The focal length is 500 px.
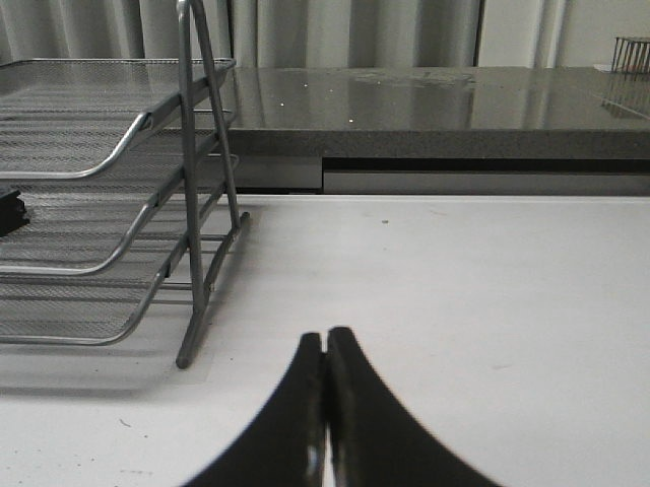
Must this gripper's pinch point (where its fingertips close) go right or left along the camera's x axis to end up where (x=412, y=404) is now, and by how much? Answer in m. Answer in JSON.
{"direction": "right", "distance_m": 0.061}

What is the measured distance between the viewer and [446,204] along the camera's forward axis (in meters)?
0.667

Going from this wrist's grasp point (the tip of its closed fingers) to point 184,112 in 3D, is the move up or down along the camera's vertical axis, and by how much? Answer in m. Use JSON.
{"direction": "up", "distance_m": 0.126}

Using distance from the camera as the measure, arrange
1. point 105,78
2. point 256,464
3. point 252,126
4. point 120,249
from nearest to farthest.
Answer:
point 256,464, point 120,249, point 105,78, point 252,126

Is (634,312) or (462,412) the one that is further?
(634,312)

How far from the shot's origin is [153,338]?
0.418m

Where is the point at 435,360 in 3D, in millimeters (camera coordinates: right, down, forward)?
(89, 101, 393)

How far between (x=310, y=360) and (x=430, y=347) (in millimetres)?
332

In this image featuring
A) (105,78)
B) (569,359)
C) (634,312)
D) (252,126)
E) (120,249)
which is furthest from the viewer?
(252,126)

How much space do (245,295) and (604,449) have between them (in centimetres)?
30.6

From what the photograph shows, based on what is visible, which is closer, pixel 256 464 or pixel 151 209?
pixel 256 464

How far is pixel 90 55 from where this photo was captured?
1.248 metres

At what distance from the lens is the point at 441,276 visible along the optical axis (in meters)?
0.506

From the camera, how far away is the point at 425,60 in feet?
3.963

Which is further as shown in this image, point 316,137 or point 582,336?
point 316,137

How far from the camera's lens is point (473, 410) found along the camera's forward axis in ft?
1.141

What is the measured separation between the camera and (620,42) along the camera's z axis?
1128mm

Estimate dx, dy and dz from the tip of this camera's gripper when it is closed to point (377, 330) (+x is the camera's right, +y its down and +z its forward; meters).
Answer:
(0.045, 0.053, 0.312)

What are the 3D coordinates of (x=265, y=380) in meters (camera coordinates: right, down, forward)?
(-0.042, 0.111, 0.374)

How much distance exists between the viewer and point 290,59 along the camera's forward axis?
124.7cm

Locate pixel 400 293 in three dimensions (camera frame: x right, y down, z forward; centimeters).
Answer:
(7.5, 5.9, 47.8)

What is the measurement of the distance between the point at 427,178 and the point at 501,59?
0.646 metres

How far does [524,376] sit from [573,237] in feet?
0.873

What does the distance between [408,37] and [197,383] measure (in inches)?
40.51

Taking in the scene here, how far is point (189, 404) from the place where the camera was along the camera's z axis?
1.161 ft

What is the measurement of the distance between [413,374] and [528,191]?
41.0cm

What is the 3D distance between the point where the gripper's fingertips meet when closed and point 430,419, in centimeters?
25.4
